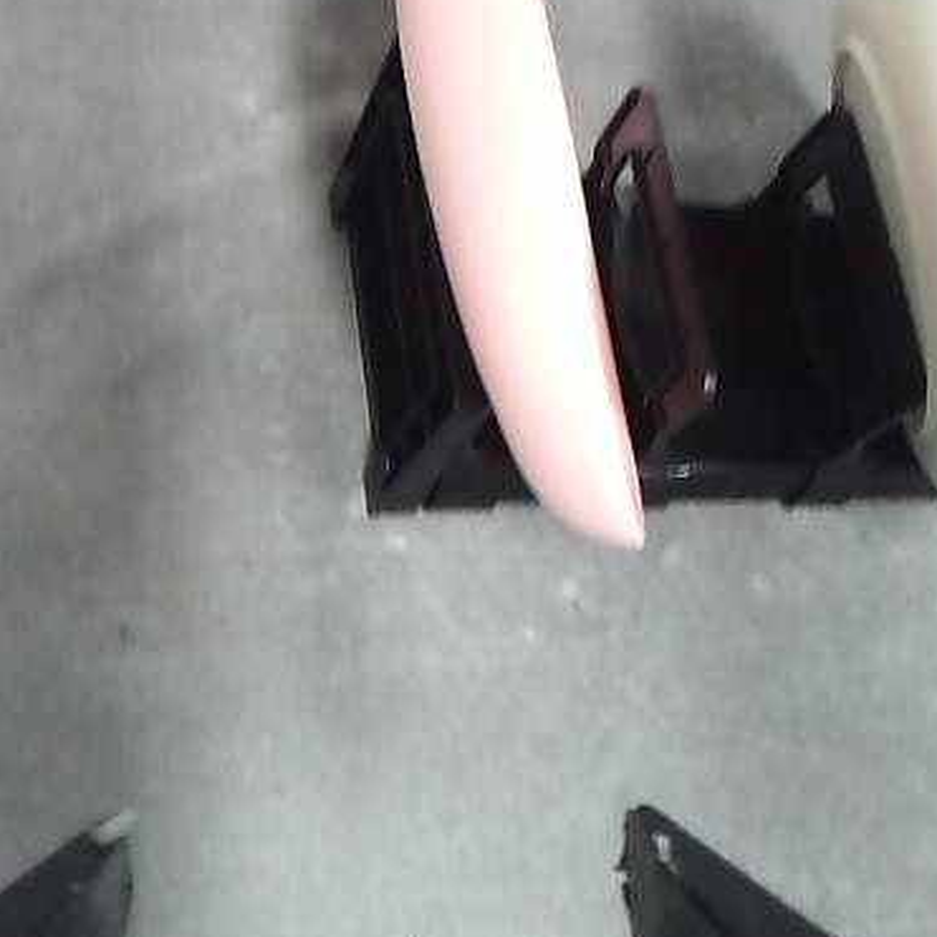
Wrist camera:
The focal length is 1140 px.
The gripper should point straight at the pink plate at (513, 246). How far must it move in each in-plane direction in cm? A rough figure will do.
Go 3 cm right and 5 cm up.

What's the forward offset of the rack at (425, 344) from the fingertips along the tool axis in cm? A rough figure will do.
Something like 22 cm.

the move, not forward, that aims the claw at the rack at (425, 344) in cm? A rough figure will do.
1 cm right and 2 cm up.

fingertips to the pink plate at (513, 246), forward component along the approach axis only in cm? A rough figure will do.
14 cm forward.

